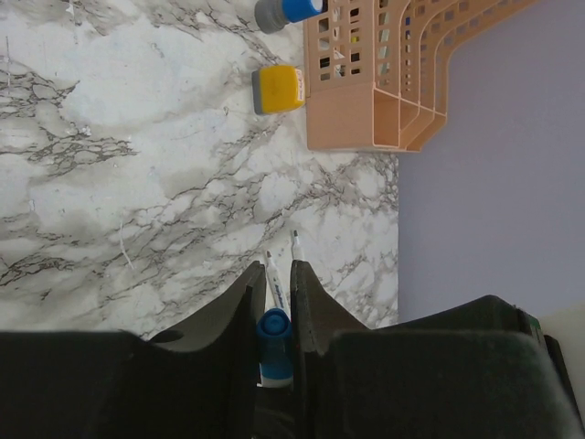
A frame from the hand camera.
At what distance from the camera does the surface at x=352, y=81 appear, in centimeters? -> About 40.0 centimeters
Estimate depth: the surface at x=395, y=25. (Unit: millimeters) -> About 443 millimeters
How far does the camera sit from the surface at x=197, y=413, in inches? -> About 2.2 inches
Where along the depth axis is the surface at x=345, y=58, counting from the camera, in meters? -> About 0.404 meters
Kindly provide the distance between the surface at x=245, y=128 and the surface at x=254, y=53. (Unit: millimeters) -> About 79 millimeters
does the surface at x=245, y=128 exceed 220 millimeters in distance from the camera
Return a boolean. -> True
